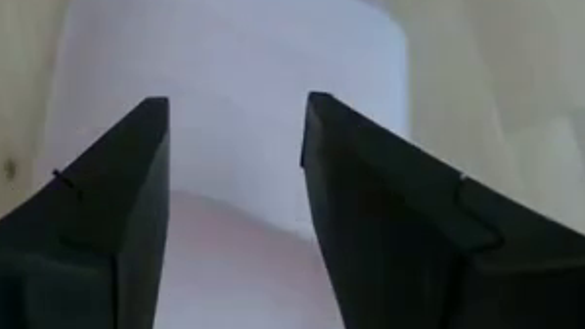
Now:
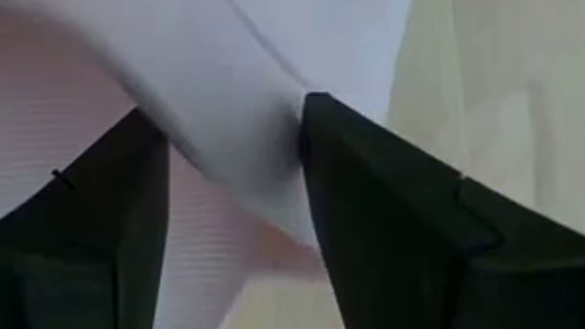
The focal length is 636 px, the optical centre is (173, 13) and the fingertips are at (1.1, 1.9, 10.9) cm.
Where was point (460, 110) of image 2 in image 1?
[501, 139]
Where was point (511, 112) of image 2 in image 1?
[556, 140]
